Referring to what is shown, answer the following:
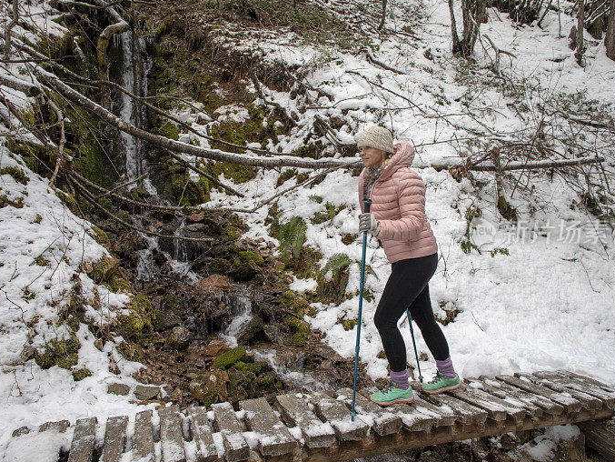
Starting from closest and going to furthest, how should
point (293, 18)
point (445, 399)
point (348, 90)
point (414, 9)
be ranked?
point (445, 399)
point (348, 90)
point (293, 18)
point (414, 9)

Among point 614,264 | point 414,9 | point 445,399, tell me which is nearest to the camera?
point 445,399

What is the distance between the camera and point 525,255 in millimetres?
5820

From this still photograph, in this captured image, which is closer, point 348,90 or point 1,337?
point 1,337

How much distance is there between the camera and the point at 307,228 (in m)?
6.86

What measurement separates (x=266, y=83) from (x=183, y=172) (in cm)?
318

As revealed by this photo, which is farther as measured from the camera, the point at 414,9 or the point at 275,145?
the point at 414,9

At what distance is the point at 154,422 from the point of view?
2860 mm

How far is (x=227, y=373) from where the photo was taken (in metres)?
4.34

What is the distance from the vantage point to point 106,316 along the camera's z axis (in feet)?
14.2

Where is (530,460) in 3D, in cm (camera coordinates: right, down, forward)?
(224, 230, 377)

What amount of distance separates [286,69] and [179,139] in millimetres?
3198

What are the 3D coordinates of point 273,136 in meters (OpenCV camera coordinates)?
(-0.80, -2.24, 8.95)

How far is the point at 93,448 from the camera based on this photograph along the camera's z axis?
248cm

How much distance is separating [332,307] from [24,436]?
3864 mm

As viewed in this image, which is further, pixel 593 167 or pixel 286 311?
pixel 593 167

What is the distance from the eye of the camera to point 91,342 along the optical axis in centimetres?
399

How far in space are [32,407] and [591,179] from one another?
28.5ft

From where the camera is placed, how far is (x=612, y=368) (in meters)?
4.47

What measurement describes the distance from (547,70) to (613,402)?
33.5ft

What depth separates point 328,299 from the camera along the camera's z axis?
229 inches

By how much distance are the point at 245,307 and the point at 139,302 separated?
1.53 metres

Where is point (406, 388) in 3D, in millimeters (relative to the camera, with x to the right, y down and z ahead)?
(841, 1338, 3193)
